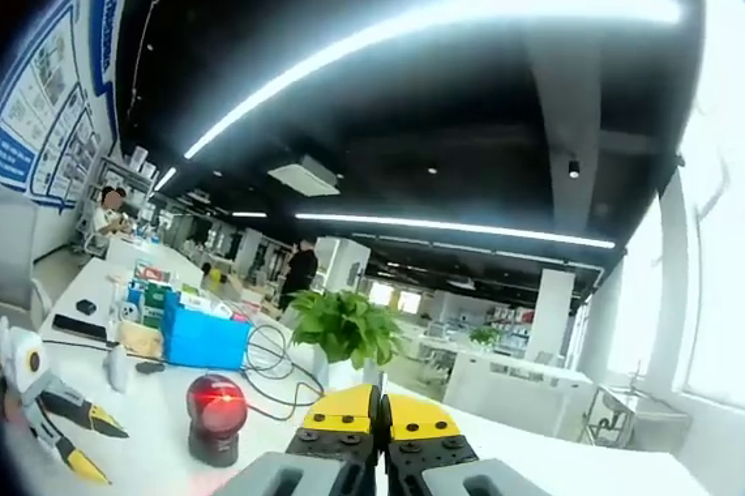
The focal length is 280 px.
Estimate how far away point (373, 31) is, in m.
1.323
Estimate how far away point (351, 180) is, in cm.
387.6
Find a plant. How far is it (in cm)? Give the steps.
Location: (352, 329)
Edges: (345, 291), (345, 359)
Apparent size = 359 - 291 = 68 px
True size ≈ 20.0 cm
Depth = focal length * true size / apparent size = 280 * 20.0 / 68 = 82.4 cm
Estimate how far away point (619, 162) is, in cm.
188.6
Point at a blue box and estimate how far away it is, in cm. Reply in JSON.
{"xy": [201, 340], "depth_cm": 51.8}
